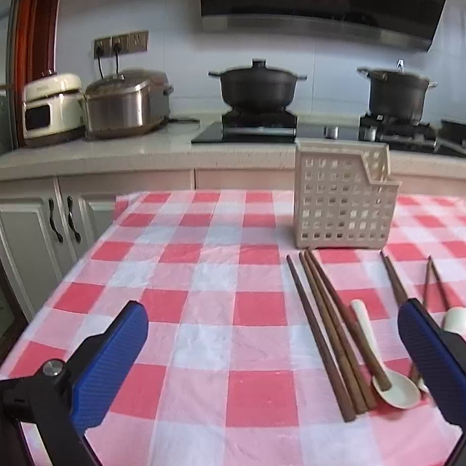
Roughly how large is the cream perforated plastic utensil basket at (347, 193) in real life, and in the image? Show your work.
True size ≈ 15.6 cm
Edges: (346, 247), (347, 142)
Size in pixels = √((347 - 346)² + (247 - 142)²) = 105 px
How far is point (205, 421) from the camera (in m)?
0.188
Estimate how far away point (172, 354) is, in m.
0.250
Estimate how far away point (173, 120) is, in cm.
106.7
